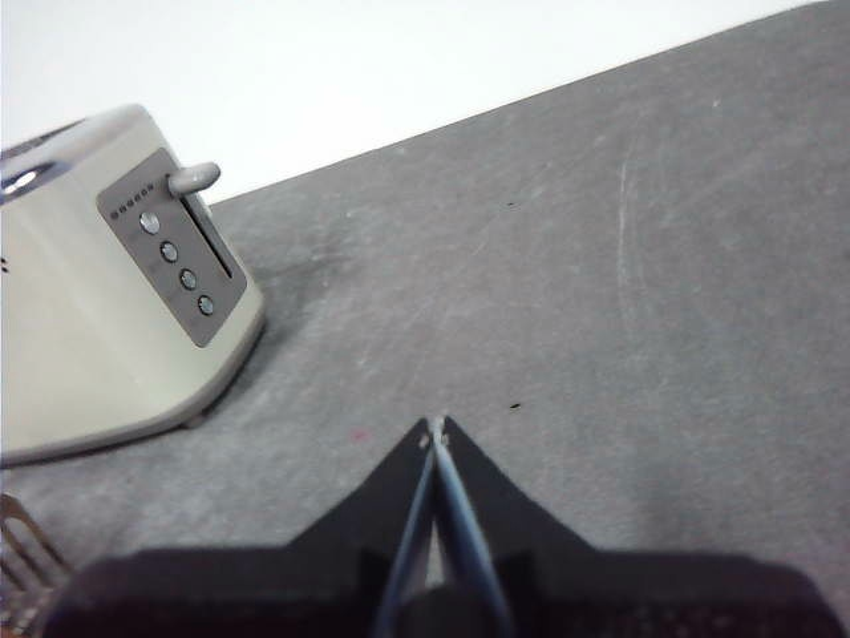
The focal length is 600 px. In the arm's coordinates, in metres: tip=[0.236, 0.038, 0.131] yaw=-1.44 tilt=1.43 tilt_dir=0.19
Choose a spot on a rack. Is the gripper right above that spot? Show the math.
Rack: pixel (27, 550)
Where the gripper would land: below the image
Gap right in the image ≈ -0.287 m
Gap up in the image ≈ 0.138 m
Image right, in the arm's axes = (cos(yaw), sin(yaw)) = (cos(-1.44), sin(-1.44)) = (0.130, -0.991)
Image up, in the arm's axes = (-sin(yaw), cos(yaw)) = (0.991, 0.130)
Move = gap right × image right + gap up × image up = -0.287 × (0.130, -0.991) + 0.138 × (0.991, 0.130) = (0.099, 0.302) m
Goal = tip + move = (0.236, 0.038) + (0.099, 0.302) = (0.335, 0.340) m
Distance to move = √(0.099² + 0.302²) = 0.318 m
Lined up (within 0.02 m)? 0.318 ≥ 0.02, so no
